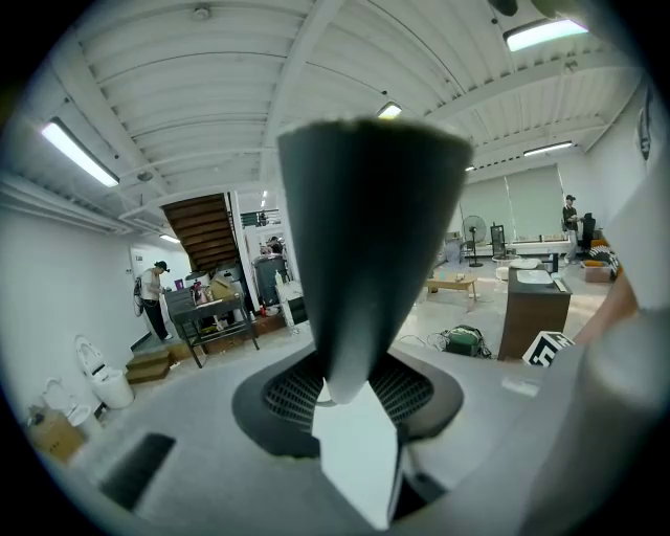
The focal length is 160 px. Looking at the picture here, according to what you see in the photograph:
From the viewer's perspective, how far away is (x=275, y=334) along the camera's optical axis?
2482 mm

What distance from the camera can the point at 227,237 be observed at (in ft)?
11.241

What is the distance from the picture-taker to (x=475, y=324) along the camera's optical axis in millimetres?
1592

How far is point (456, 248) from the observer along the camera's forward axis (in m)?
4.633

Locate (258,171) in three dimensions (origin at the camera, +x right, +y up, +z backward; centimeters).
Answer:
(-140.0, 164.0, -231.9)

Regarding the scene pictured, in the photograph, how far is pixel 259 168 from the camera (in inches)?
86.98

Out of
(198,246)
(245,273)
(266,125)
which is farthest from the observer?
(198,246)

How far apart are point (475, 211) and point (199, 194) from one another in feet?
24.779

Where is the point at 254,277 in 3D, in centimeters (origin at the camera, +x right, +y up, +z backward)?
(-165.9, -23.8, -289.6)

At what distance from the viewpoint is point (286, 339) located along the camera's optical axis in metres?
2.280

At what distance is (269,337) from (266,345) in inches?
9.73

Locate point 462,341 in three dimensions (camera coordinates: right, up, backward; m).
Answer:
(1.140, -0.706, -1.165)

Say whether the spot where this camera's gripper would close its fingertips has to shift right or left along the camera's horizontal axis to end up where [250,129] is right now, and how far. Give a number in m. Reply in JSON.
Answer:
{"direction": "left", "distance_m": 1.111}

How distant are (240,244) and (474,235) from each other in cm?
585.5

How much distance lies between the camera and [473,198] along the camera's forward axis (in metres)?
4.275

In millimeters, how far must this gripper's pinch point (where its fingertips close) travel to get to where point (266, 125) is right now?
2310

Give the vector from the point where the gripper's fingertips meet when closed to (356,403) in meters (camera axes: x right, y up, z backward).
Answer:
(0.095, -0.770, -0.655)

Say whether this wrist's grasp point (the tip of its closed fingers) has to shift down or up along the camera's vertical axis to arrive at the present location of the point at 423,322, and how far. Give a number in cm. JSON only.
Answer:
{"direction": "down", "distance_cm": 75.6}

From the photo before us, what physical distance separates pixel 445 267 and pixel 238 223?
559.8 centimetres

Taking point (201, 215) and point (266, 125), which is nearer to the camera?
point (266, 125)

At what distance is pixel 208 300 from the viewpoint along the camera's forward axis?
2.070 m

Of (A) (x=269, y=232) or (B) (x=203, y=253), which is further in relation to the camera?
(A) (x=269, y=232)

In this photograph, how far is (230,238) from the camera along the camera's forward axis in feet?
11.492

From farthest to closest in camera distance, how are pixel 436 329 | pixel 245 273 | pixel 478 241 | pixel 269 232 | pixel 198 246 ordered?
pixel 269 232 → pixel 478 241 → pixel 198 246 → pixel 245 273 → pixel 436 329

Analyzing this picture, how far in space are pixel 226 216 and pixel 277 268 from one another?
1.767 meters

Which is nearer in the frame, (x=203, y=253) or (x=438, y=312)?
(x=438, y=312)

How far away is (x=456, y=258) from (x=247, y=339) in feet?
20.516
